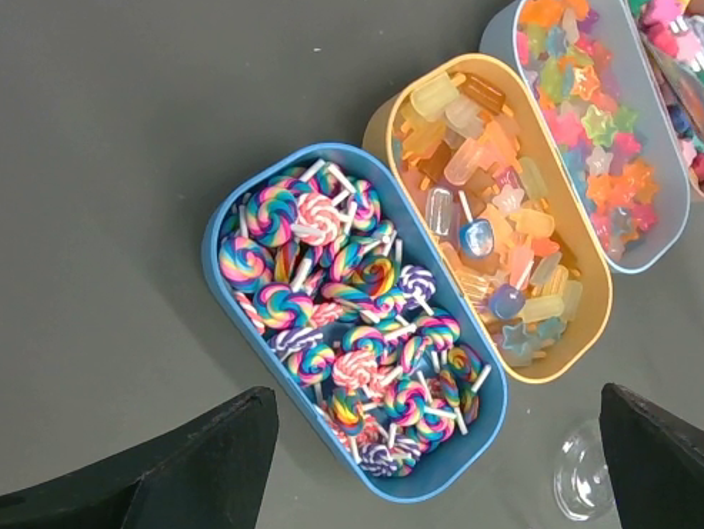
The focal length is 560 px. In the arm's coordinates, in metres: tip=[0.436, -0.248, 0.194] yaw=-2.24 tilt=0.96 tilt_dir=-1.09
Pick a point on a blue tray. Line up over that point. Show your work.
Blue tray: at (223, 220)
Going straight down, the gripper lands at: (290, 359)
Gap right in the image ≈ -0.031 m
Gap up in the image ≈ 0.068 m
Image right, in the arm's axes = (cos(yaw), sin(yaw)) = (cos(-2.24), sin(-2.24)) = (-0.620, -0.784)
Image up, in the arm's axes = (-sin(yaw), cos(yaw)) = (0.784, -0.620)
Move = gap right × image right + gap up × image up = -0.031 × (-0.620, -0.784) + 0.068 × (0.784, -0.620) = (0.073, -0.018) m
New position = tip + move = (0.436, -0.248) + (0.073, -0.018) = (0.509, -0.266) m
Length of the move = √(0.073² + (-0.018)²) = 0.075 m
Lined up already (within 0.02 m)? 0.075 ≥ 0.02, so no
